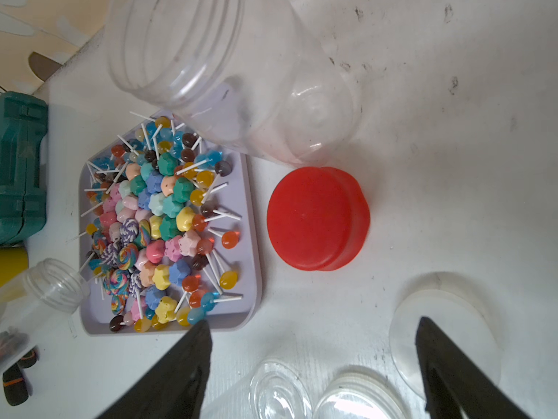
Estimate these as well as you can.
### The lilac tray near (232, 314): which way does the translucent round lid near (356, 396) have to move to get there, right or left?
A) right
B) left
B

### so is the red lid near (317, 207) within 10 cm of the fingertips in a straight line or what?
A) No
B) Yes
B

### Which way, up or down in the image, would the red lid near (317, 207) have to slide to end up at the translucent round lid near (356, 396)?
A) down
B) up
A

### Compared to the translucent round lid near (356, 396), is the lilac tray near (232, 314) down or up on screen?
A) down
B) up
B

